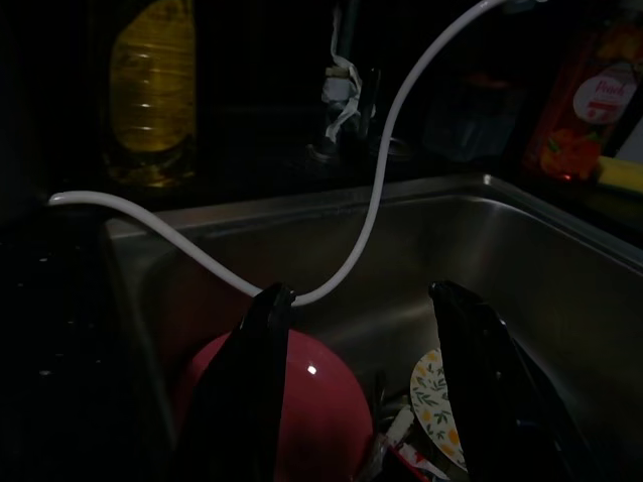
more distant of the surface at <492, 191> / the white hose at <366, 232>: The surface at <492, 191>
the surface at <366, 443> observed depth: 41.4 centimeters
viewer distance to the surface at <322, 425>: 43.7 centimeters
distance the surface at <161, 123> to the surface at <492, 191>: 44.6 centimeters
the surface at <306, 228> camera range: 44.6 centimeters
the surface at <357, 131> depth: 43.2 centimeters
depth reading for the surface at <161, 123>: 36.9 centimeters
